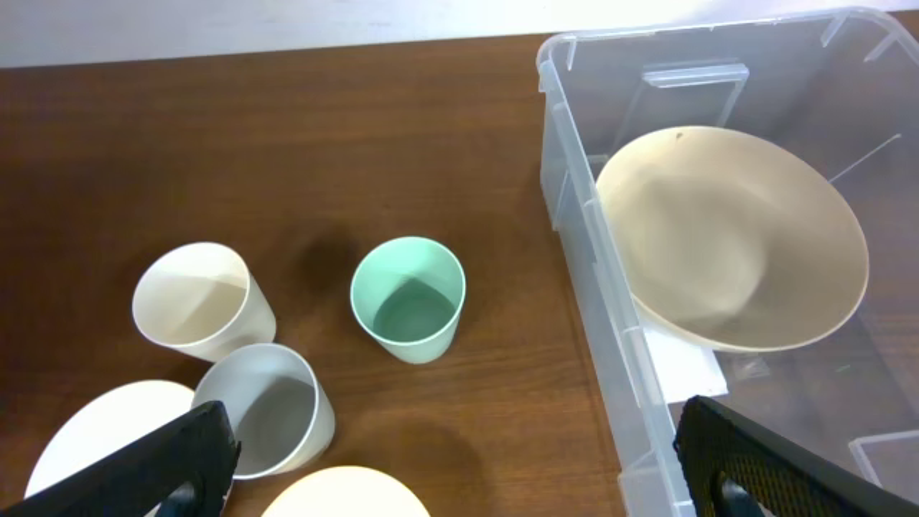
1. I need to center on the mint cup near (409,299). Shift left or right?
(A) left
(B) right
(A)
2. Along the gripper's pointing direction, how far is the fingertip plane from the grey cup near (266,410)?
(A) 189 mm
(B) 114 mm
(A)
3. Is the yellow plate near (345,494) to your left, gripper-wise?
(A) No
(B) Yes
(B)
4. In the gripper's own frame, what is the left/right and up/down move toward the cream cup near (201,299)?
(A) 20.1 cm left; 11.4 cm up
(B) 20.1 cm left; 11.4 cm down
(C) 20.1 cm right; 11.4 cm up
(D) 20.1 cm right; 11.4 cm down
(B)
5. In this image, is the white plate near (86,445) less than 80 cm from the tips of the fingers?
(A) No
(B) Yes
(B)
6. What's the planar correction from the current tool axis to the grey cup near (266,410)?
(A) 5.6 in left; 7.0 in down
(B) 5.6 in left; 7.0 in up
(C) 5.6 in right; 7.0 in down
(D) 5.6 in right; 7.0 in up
(A)
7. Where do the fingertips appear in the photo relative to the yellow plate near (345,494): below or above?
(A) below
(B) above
(B)
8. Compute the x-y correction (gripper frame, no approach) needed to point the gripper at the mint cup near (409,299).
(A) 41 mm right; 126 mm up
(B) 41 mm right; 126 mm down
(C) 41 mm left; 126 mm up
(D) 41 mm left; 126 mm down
(D)
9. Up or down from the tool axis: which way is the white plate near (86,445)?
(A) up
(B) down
(B)
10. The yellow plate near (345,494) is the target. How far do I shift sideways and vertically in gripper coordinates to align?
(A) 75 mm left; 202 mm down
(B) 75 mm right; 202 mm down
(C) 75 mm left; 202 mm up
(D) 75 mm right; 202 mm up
(A)
